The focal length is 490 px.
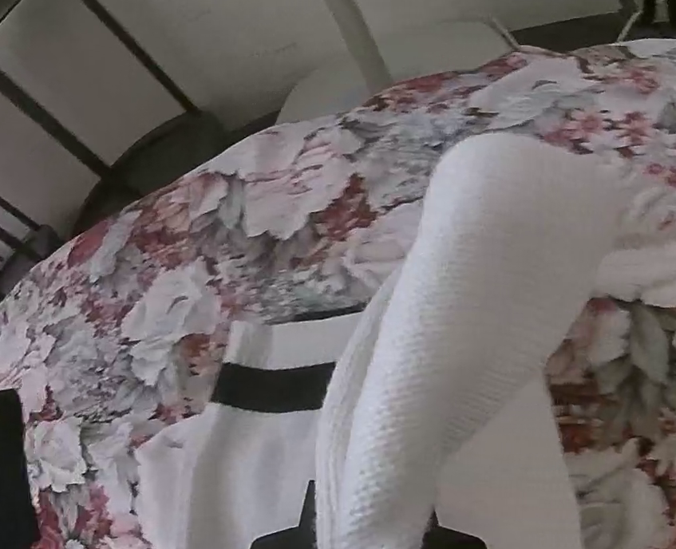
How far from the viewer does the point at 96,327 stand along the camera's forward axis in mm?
389

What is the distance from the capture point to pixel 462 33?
62.4 cm

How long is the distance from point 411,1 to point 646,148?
520mm

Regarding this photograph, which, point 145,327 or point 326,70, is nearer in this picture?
point 145,327

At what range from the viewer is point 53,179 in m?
0.871

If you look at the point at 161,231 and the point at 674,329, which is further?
the point at 161,231

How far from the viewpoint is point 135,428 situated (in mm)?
325

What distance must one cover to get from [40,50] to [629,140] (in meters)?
0.854

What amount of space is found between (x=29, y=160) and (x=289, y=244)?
79.0 centimetres

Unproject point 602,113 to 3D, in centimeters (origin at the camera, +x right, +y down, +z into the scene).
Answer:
(15.3, -10.3, 25.1)

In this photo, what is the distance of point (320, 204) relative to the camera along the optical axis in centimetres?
34.0

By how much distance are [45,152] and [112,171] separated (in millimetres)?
156

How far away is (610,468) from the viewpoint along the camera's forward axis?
18.7 cm

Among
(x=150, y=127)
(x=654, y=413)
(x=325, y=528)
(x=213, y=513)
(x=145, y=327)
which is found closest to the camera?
(x=325, y=528)

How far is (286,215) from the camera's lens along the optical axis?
0.349 metres

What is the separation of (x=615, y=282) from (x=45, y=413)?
451 mm

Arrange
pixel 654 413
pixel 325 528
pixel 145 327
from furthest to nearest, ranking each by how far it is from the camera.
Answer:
pixel 145 327 → pixel 654 413 → pixel 325 528

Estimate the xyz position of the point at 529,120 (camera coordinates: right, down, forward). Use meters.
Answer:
(0.116, -0.101, 0.282)

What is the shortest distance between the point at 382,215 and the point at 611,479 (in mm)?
208

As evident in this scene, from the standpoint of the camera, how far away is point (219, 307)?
1.132 ft

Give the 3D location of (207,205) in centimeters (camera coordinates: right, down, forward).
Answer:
(-10.6, -5.9, 39.1)

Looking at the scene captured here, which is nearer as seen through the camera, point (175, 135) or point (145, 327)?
point (145, 327)

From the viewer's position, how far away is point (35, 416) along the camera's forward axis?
377 millimetres
